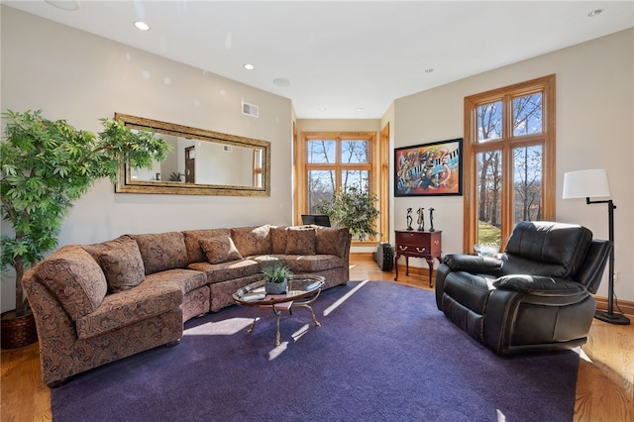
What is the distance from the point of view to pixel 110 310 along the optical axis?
2.02 meters

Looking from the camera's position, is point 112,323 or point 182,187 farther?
point 182,187

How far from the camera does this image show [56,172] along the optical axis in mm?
2373

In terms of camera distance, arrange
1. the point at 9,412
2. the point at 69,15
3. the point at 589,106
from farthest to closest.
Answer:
the point at 589,106, the point at 69,15, the point at 9,412

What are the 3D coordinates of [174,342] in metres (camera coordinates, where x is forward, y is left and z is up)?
(2.41, 1.23, -1.14)

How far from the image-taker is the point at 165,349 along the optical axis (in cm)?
237

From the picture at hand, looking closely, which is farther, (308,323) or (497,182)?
(497,182)

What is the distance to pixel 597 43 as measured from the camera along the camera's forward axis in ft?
10.6

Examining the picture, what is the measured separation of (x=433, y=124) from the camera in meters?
4.70

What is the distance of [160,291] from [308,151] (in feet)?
15.8

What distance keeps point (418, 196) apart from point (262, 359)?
3802mm

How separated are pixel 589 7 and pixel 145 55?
4.83 m

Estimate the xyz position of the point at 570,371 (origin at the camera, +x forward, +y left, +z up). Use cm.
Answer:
(202, -184, -117)

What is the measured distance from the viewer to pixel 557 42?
331cm

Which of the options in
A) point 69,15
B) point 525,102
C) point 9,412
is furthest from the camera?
point 525,102

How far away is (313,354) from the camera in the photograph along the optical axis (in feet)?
7.41

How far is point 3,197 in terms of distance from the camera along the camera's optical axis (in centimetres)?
228

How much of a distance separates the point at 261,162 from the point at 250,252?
1580mm

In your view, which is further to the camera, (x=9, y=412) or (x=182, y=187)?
(x=182, y=187)

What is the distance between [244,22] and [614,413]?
13.8 ft

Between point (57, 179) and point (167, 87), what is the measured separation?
1847 millimetres

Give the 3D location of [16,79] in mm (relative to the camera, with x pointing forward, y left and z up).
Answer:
(2660, 2877, 1256)

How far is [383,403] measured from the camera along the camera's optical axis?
1.69m
